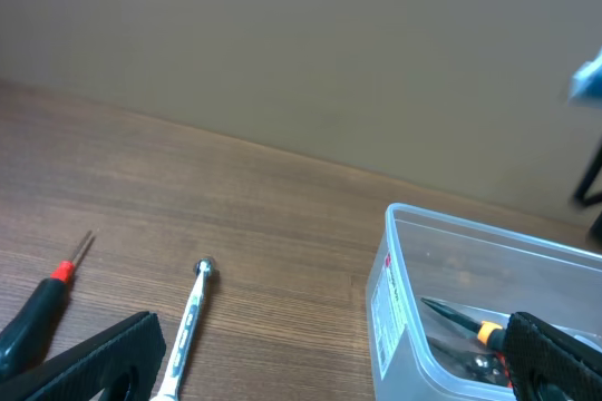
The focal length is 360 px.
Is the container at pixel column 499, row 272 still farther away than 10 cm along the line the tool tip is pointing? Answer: yes
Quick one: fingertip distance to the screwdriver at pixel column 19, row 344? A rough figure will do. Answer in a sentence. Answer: Distance from the claw tips to the screwdriver at pixel column 19, row 344 is estimated at 24 cm.
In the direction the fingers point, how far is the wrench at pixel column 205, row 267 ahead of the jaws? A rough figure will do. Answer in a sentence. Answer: The remaining forward travel before the fingers are even with the wrench at pixel column 205, row 267 is 18 cm.
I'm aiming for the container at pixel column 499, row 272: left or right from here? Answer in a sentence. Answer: In the photo, the container at pixel column 499, row 272 is found to the right of the gripper.
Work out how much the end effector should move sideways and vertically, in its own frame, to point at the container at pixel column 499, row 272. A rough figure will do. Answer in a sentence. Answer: In the tool frame, pointing the fingers straight at the container at pixel column 499, row 272 calls for a shift of 17 cm right and 16 cm down.
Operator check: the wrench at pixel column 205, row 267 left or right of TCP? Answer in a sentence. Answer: For alignment with the wrench at pixel column 205, row 267, the direction of travel is left.
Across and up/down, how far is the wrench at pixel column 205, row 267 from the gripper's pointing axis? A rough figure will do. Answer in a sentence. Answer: To line the gripper up with the wrench at pixel column 205, row 267 in its own frame, it should move 11 cm left and 12 cm down.
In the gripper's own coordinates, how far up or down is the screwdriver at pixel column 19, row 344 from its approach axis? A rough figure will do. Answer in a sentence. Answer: In the gripper frame, the vertical correction needed to align with the screwdriver at pixel column 19, row 344 is 10 cm down.
